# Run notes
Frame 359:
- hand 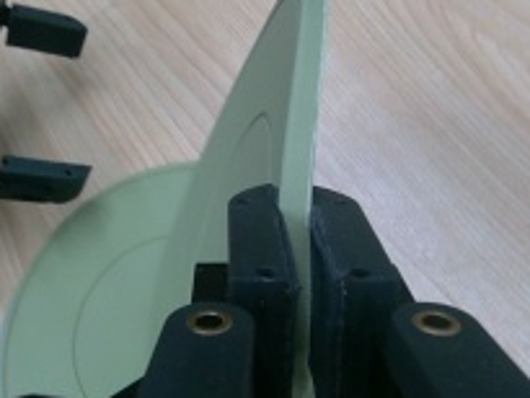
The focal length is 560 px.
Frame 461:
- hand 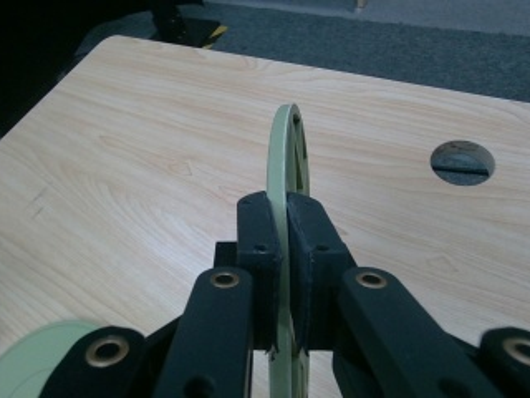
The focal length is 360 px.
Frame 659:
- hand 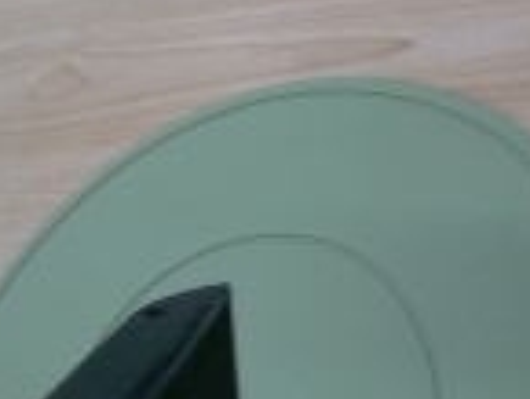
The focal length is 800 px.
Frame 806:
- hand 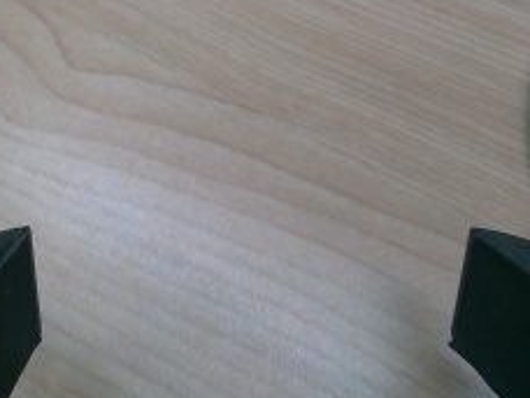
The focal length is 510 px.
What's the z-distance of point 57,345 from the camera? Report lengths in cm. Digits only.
11.1
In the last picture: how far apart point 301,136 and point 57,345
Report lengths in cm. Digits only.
8.1
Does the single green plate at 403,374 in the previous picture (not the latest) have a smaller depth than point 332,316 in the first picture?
No
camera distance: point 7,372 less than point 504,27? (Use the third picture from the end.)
Yes
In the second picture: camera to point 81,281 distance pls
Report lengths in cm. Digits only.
33.5
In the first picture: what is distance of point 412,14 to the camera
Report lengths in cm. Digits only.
28.5
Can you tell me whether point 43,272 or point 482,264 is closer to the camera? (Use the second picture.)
point 482,264
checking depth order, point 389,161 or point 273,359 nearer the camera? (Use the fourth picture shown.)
point 273,359
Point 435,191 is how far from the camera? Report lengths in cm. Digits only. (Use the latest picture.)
13.2
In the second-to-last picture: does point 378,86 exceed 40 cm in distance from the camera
No
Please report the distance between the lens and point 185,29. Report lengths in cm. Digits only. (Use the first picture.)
32.1
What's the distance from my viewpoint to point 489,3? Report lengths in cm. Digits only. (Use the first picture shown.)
27.6
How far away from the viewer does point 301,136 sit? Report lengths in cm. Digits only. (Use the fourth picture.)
13.9
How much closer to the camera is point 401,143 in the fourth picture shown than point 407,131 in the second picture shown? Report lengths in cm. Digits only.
21.2
